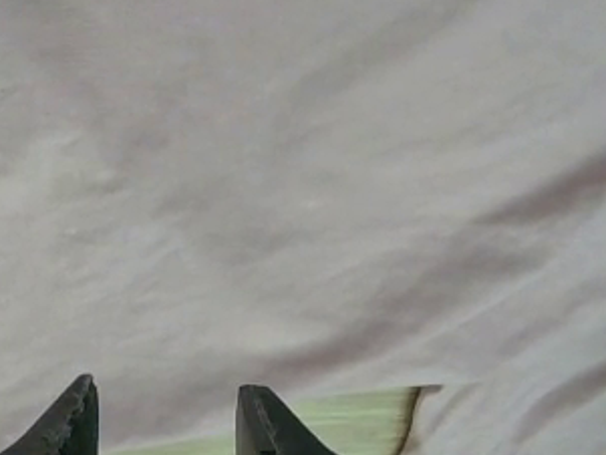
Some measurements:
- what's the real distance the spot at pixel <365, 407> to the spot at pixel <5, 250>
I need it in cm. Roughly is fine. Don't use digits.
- Twenty-one centimetres
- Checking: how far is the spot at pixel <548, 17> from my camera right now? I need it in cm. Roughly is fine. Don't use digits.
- Twenty-nine centimetres
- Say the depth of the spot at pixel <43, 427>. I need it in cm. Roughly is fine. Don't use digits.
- Eleven centimetres
